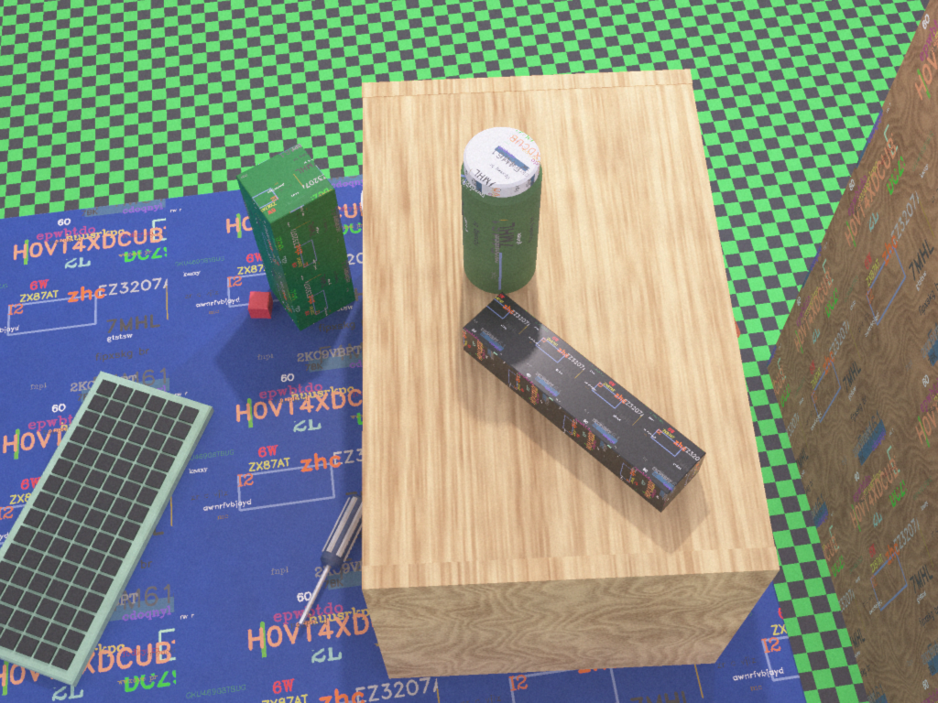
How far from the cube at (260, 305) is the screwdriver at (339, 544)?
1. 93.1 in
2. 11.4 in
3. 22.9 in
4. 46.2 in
2
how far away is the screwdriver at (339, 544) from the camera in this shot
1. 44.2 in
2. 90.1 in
1
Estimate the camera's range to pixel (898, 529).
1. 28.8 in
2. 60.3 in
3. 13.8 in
2
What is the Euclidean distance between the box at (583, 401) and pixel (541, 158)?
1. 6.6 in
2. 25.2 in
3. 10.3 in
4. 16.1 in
3
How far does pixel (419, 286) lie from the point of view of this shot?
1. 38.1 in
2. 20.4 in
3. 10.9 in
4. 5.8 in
1
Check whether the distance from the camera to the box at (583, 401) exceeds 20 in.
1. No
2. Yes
2
